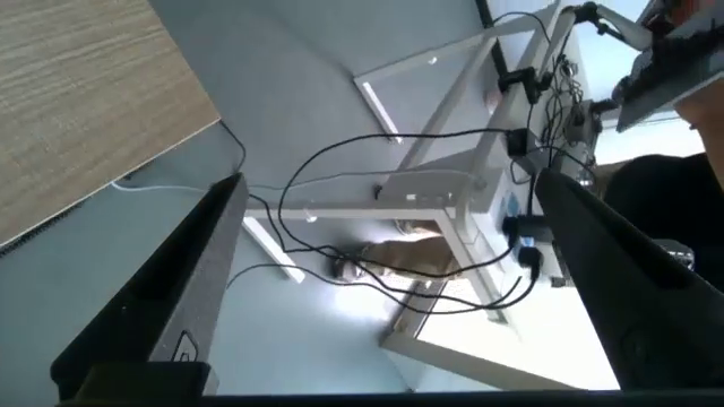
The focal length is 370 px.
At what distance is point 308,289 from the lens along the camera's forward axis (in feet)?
4.41

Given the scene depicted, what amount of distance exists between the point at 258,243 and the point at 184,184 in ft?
1.00

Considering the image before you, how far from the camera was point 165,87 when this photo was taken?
0.27m

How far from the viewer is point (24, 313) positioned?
758 mm

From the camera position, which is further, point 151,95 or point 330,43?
point 330,43

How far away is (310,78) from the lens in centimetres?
137.2

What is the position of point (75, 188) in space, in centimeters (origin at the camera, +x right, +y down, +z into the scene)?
(-17.7, -0.6, 22.8)

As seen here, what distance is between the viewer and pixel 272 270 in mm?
1238

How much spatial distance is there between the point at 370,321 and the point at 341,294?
0.731ft

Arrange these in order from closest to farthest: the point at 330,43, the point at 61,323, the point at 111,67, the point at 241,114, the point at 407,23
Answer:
the point at 111,67, the point at 61,323, the point at 241,114, the point at 330,43, the point at 407,23

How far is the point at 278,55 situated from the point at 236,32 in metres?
0.16

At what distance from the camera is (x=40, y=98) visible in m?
0.22

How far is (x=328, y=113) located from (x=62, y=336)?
3.423 feet

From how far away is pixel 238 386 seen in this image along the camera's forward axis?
1132mm

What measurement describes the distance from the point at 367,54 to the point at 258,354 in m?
1.27

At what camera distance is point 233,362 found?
3.706 feet

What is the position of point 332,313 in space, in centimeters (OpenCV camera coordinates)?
(-10.9, 44.4, 142.3)

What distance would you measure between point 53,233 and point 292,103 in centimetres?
78.7

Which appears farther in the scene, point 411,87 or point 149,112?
point 411,87

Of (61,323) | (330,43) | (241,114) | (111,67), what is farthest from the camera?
(330,43)

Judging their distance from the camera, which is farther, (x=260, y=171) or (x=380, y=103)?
(x=380, y=103)

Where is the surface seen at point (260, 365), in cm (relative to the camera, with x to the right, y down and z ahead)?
(-32.4, 54.5, 119.5)

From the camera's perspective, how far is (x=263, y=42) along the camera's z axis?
1230 mm
